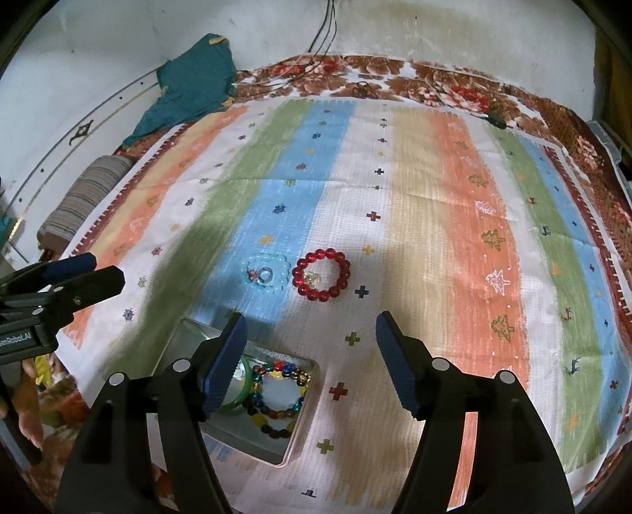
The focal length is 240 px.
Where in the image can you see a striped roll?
(83, 194)

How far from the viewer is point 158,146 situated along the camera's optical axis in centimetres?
62.1

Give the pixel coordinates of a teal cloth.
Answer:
(194,79)

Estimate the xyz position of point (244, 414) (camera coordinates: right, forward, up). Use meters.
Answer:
(-0.072, 0.204, -0.159)

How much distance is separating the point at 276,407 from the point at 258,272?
16.9cm

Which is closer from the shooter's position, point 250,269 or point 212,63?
point 250,269

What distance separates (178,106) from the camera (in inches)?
26.50

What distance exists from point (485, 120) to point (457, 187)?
41.0 cm

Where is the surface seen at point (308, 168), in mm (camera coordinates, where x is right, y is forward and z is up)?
(-12, 418, 162)

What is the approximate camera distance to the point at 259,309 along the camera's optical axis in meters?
0.278

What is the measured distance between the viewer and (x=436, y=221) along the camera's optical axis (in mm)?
315

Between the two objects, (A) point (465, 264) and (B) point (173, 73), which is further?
(B) point (173, 73)

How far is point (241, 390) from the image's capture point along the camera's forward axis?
0.719 ft

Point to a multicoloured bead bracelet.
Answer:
(277, 392)

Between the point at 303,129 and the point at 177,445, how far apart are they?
1.911 feet

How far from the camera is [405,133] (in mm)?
460

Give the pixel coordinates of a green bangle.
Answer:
(246, 390)

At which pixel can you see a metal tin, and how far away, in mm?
[292, 443], 136 mm

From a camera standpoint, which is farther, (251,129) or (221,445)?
(251,129)

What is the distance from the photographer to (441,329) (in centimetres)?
23.5

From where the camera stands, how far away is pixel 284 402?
8.29 inches

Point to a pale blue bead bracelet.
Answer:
[267, 273]

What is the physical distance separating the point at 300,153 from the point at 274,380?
40.3 centimetres
